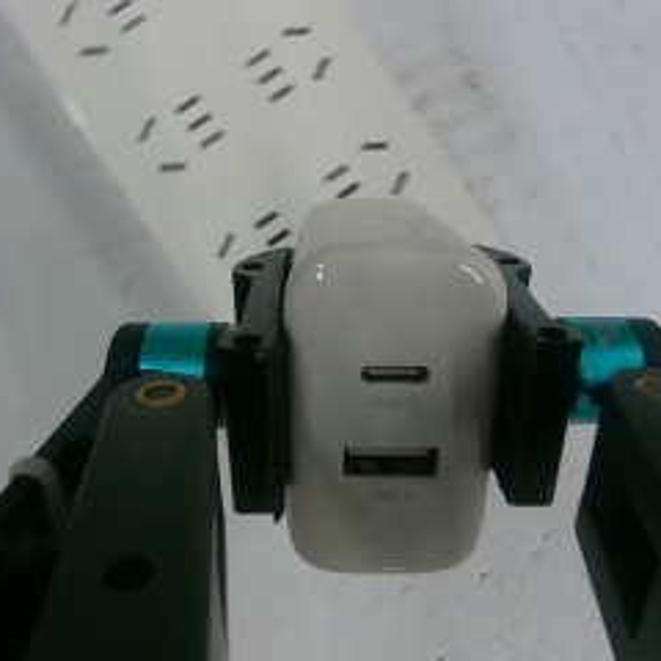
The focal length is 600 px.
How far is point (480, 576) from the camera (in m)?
0.208
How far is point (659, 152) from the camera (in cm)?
21.1
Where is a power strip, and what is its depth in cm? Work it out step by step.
Pixel: (235, 106)
Edges: (133, 202), (361, 43)
Size in the image = √((361 - 133)² + (202 - 43)²) = 278 px
Physical size ≈ 8.3 cm
Distance = focal length · physical size / size in the image = 600 · 8.3 / 278 = 17.9 cm
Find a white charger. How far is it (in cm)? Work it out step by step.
Pixel: (395, 298)
Edges: (290, 385), (494, 385)
Size in the image = 494 - 290 = 204 px
Physical size ≈ 3.2 cm
Distance = focal length · physical size / size in the image = 600 · 3.2 / 204 = 9.4 cm
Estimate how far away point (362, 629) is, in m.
0.206
